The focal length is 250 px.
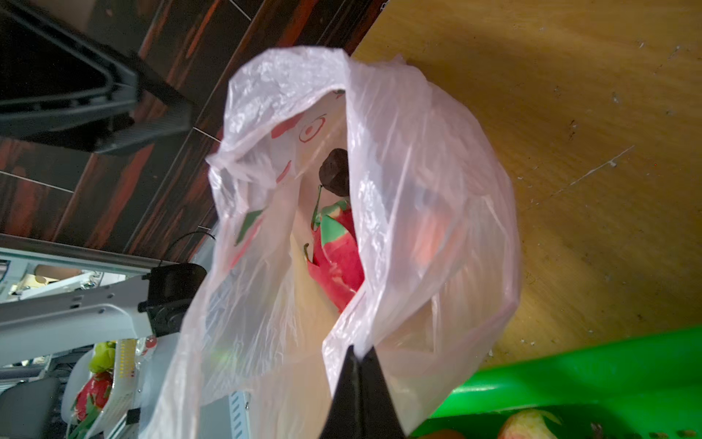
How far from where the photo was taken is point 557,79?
0.781ft

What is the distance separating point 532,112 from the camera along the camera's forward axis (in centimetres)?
24.3

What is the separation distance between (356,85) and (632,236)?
0.219 meters

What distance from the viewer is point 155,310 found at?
0.307m

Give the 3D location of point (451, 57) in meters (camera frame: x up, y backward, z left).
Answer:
(0.198, -0.328, -0.124)

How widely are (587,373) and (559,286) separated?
0.062 metres

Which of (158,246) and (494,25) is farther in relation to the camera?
(158,246)

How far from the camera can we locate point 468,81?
11.82 inches

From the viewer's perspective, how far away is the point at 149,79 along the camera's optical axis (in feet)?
0.465

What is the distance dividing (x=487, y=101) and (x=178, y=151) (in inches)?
23.08

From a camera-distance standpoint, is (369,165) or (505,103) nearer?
(369,165)

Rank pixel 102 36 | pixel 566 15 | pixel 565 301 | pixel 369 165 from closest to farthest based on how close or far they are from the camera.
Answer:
pixel 369 165, pixel 565 301, pixel 566 15, pixel 102 36

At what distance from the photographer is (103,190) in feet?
1.661

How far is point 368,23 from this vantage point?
54.4 centimetres

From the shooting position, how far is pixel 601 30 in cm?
22.6

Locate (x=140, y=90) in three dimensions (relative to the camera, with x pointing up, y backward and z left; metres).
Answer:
(0.065, -0.135, 0.121)

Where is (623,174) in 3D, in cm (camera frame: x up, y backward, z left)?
(3.0, -18.8, -20.2)

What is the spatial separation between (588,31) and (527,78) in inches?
2.25

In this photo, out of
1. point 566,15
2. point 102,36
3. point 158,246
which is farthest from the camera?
point 158,246

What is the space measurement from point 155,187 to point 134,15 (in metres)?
0.302

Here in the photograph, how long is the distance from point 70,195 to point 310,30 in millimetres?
569

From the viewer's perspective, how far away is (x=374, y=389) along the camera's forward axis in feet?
0.225

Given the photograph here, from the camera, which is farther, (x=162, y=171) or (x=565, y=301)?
(x=162, y=171)
